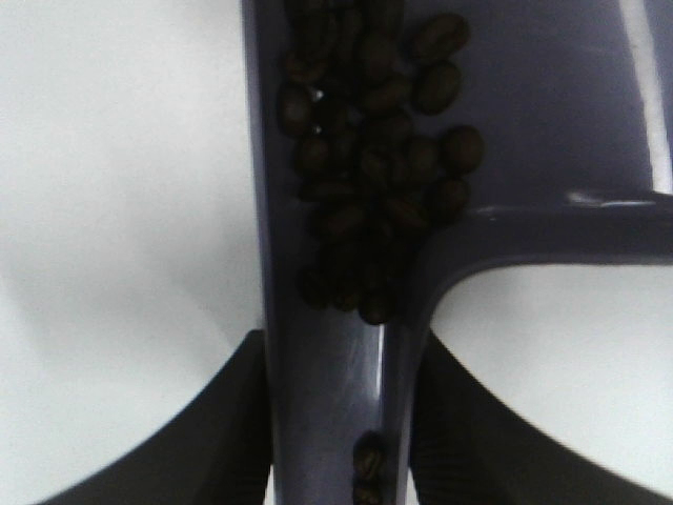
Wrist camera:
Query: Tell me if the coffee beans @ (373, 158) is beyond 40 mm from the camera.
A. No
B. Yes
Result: B
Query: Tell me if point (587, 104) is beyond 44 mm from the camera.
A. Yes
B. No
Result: A
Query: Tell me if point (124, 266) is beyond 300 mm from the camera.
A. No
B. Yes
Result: A
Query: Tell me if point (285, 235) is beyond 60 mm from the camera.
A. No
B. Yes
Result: B
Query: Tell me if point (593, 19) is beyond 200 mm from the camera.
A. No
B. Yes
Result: A
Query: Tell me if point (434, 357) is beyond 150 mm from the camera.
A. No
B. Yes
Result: A
